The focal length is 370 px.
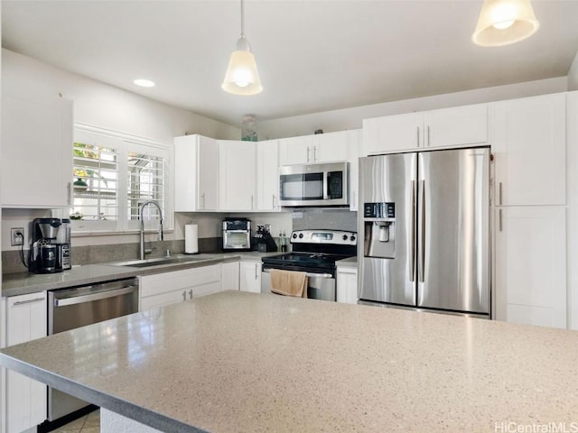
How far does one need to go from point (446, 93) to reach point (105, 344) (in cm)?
345

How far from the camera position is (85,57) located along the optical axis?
8.50 ft

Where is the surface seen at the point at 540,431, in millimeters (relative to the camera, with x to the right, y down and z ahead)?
(434, 372, 631)

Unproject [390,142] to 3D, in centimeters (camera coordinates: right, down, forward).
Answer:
(82, -60, 296)

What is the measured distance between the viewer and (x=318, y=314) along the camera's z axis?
55.5 inches

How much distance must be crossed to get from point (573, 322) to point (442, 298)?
810mm

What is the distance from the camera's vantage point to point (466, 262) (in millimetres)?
2549

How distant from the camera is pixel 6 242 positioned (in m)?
2.48

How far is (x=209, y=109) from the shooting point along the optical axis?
12.8 feet

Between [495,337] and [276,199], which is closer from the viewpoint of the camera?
[495,337]

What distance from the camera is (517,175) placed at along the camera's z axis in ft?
8.38

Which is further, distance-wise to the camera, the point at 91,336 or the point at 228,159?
the point at 228,159

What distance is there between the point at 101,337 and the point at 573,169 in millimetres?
2855

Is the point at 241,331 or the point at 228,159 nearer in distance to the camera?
the point at 241,331

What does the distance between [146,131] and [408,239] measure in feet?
8.45

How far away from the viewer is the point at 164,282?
298 cm

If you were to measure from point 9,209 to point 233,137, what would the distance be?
2.63 metres

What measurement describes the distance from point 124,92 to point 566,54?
350 cm

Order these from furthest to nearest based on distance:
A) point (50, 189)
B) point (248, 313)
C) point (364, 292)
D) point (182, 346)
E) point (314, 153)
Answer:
1. point (314, 153)
2. point (364, 292)
3. point (50, 189)
4. point (248, 313)
5. point (182, 346)

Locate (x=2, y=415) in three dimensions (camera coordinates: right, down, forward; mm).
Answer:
(-1563, 1086, 1994)

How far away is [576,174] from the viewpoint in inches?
94.5

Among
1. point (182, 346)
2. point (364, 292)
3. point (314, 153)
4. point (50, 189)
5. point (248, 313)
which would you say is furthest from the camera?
point (314, 153)

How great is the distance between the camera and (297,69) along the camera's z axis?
285 cm
